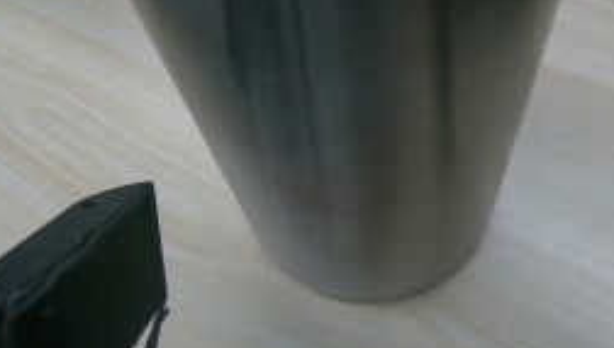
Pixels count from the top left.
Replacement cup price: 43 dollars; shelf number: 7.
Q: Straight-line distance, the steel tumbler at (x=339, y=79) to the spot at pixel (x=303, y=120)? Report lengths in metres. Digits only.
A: 0.013
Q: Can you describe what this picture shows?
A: A close view shows the lower part of a shiny metal cup on a light wood-look surface, with a dark gripper part at the lower left.
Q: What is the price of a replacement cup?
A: A replacement cup costs 43 dollars.
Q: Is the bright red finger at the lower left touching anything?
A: That finger is black, not red.
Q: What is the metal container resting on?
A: The metal container is resting on a pale surface with a wood grain pattern.
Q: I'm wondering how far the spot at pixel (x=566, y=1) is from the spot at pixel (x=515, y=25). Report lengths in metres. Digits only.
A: 0.169
